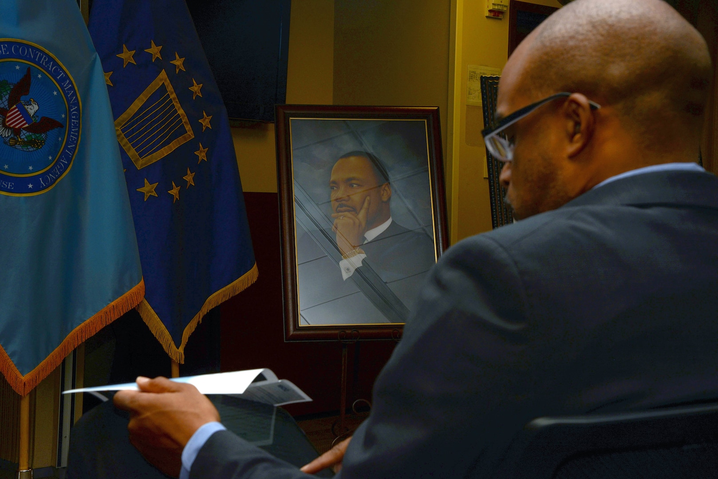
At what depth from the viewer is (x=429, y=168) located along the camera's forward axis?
2.43 metres

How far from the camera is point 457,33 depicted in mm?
2951

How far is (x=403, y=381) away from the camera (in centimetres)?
56

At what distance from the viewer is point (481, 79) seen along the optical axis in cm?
215

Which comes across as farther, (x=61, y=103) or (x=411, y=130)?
(x=411, y=130)

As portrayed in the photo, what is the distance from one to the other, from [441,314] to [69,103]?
70.7 inches

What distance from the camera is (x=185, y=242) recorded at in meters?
2.25

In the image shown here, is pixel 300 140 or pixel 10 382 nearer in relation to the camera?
pixel 10 382

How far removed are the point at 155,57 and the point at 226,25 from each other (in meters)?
0.93

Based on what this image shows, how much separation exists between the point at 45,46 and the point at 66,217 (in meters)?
0.54

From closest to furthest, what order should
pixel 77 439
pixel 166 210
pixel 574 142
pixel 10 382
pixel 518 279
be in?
1. pixel 518 279
2. pixel 574 142
3. pixel 77 439
4. pixel 10 382
5. pixel 166 210

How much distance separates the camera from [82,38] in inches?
78.4

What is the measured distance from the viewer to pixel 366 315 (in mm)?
2217

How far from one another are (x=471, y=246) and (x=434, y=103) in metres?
2.68

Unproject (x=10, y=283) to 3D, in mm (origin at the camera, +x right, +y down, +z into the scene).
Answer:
(-1065, 134, 1837)

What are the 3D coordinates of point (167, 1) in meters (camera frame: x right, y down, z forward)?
(-0.72, -0.89, 2.26)

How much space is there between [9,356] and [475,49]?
2.39 metres

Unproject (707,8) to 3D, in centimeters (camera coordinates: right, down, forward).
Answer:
(168, -111, 290)

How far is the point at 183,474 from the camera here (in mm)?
737

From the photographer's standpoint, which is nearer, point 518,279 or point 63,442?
point 518,279

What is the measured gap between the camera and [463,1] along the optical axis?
9.66 feet

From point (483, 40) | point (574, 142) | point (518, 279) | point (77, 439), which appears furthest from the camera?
point (483, 40)

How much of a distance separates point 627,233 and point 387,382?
0.89ft
